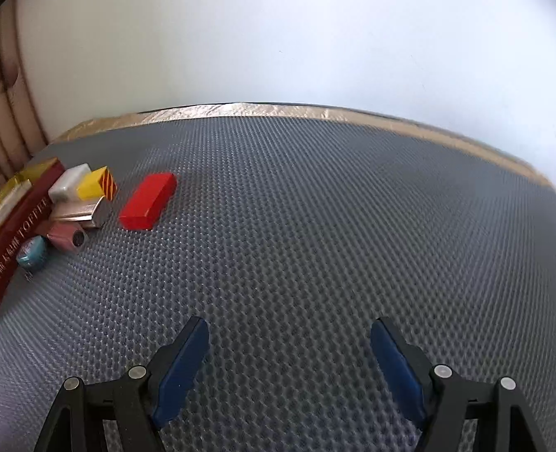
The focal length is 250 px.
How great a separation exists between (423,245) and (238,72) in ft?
1.342

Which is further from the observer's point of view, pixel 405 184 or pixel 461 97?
pixel 461 97

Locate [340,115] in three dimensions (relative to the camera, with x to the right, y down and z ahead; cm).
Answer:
(8.9, -16.4, 34.2)

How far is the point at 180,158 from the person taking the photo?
271 mm

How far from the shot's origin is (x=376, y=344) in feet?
0.333

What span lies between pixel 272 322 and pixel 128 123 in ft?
1.600

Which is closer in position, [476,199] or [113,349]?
[113,349]

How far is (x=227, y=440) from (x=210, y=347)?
5.2cm

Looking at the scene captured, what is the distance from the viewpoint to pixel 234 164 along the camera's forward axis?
0.816 feet

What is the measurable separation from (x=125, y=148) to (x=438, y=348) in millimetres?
426

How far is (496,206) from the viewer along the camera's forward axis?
0.197 meters

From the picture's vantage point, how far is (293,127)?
0.307 meters

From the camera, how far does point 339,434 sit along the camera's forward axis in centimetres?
8.6

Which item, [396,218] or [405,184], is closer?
[396,218]

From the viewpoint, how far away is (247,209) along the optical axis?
0.650ft

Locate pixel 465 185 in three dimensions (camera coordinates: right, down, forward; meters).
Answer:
(0.203, -0.051, 0.220)

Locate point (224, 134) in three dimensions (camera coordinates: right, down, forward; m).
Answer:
(-0.069, -0.118, 0.306)

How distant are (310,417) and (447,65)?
1.526 feet

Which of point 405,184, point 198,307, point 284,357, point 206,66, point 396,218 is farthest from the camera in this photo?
point 206,66

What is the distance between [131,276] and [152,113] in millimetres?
410

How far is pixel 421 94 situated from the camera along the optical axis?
326 mm

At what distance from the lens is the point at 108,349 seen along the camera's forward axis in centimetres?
11.8

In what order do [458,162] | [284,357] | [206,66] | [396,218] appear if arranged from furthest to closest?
1. [206,66]
2. [458,162]
3. [396,218]
4. [284,357]
